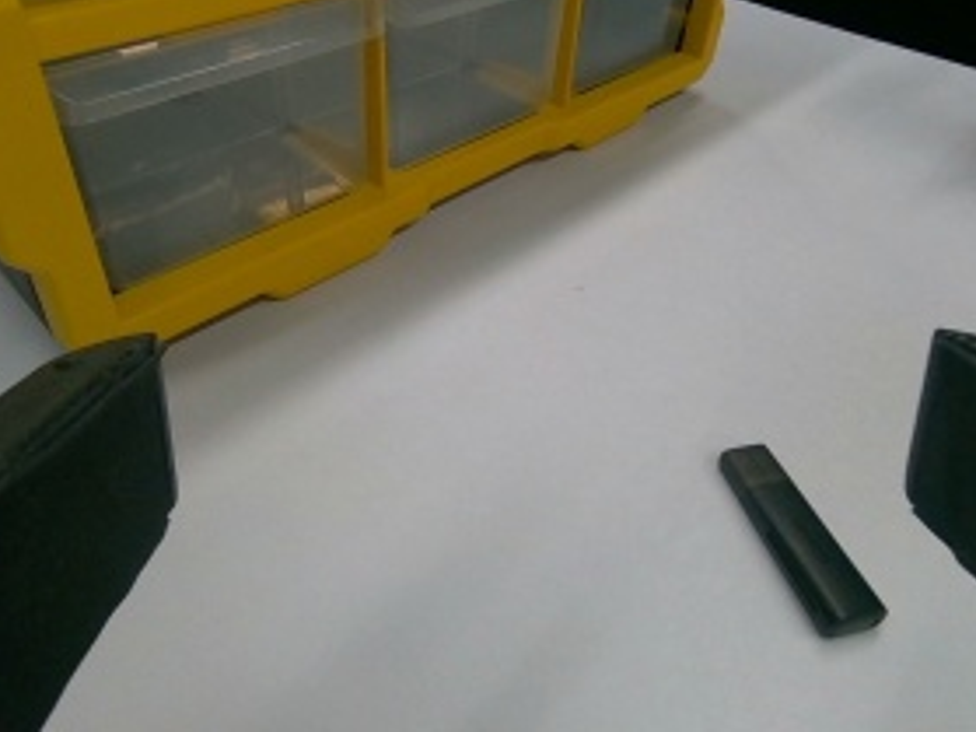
How long is the black USB stick, measured along its longest visible side?
A) 6.0 cm B) 3.9 cm
Answer: A)
What is the depth value of the black USB stick?
A) 20.2 cm B) 12.5 cm
Answer: A)
